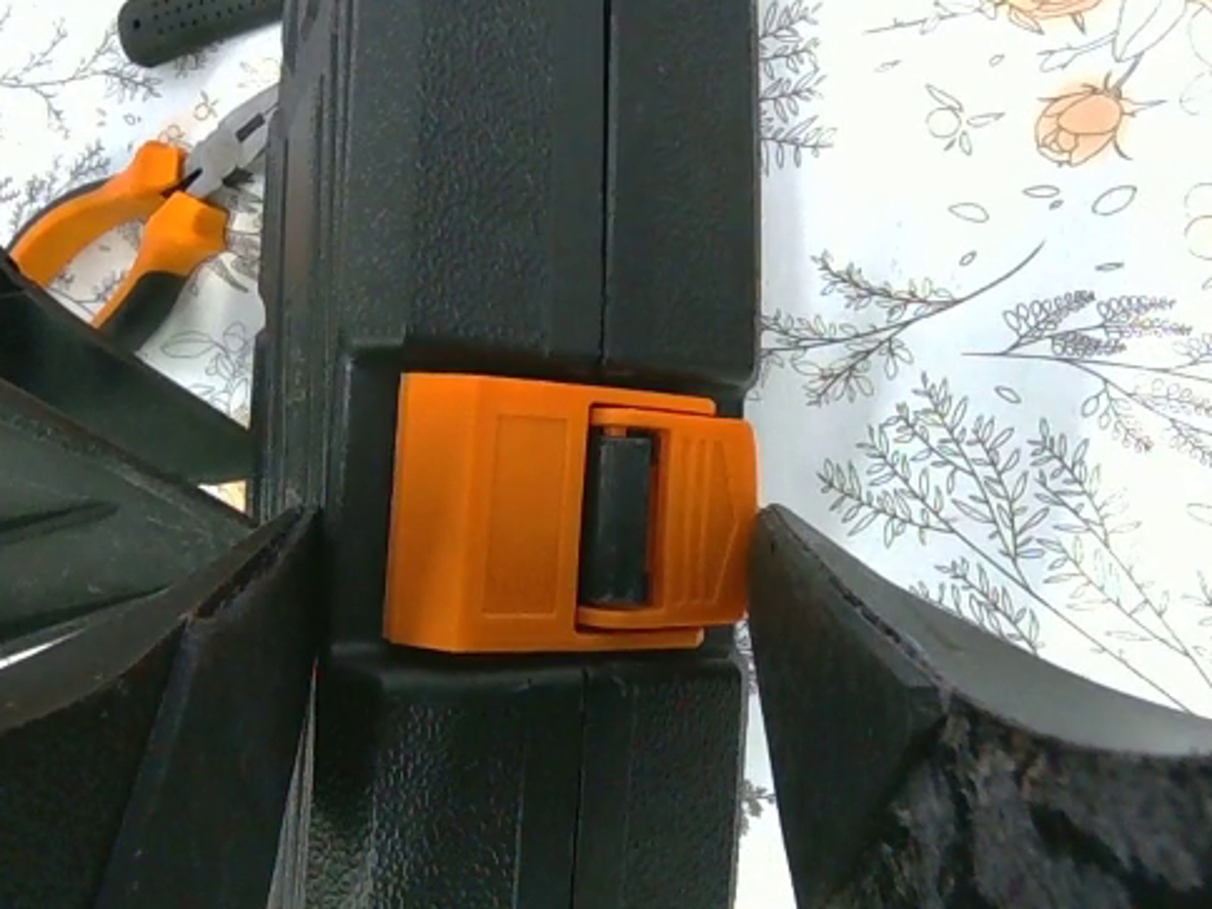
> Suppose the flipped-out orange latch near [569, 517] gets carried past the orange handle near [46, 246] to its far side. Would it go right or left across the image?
left
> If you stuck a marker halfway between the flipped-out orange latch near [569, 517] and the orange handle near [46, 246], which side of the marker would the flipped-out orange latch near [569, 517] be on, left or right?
right
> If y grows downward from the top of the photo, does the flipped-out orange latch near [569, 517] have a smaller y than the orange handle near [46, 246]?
no
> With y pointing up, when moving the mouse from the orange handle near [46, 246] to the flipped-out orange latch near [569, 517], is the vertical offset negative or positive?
negative
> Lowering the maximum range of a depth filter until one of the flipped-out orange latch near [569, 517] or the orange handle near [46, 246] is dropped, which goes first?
the orange handle
